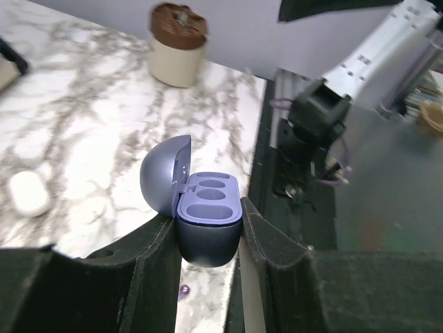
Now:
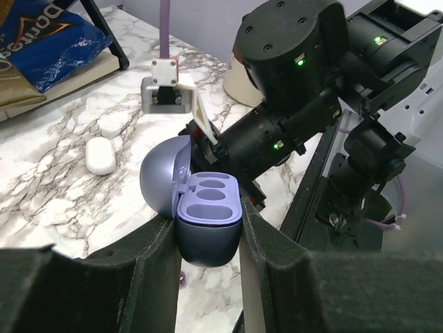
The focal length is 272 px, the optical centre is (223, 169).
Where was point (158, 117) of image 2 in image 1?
[85, 125]
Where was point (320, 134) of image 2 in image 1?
[261, 102]
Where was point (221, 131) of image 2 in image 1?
[159, 124]
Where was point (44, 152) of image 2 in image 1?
out of view
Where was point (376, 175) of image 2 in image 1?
[321, 141]
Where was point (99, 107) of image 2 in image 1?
[9, 130]
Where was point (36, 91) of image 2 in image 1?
out of view
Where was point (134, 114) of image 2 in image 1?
[55, 129]
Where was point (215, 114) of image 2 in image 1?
[149, 105]
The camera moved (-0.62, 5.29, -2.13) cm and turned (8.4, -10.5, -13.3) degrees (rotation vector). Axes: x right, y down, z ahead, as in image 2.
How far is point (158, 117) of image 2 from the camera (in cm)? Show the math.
Match in image 1: (85, 125)
Lens distortion: small
Corrected for the turn = (85, 125) rotated by (-8.4, 10.5, 13.3) degrees = (152, 144)
Shift in y = 144 − 117 = 27 px
Pixels from centre = 144 − 169 = -25 px
Depth = (focal length × move down − pixels from centre × move ahead) / shift = (272 × 5.29 − (-25) × (-2.13)) / 27 = (1438.88 − 53.25) / 27 = 1385.63 / 27 = 51.3 cm
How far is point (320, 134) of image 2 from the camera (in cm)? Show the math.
Match in image 1: (261, 102)
Lens distortion: small
Corrected for the turn = (261, 102) rotated by (-8.4, 10.5, 13.3) degrees = (322, 157)
Shift in y = 157 − 134 = 23 px
Pixels from centre = 157 − 169 = -12 px
Depth = (focal length × move down − pixels from centre × move ahead) / shift = (272 × 5.29 − (-12) × (-2.13)) / 23 = (1438.88 − 25.56) / 23 = 1413.32 / 23 = 61.4 cm
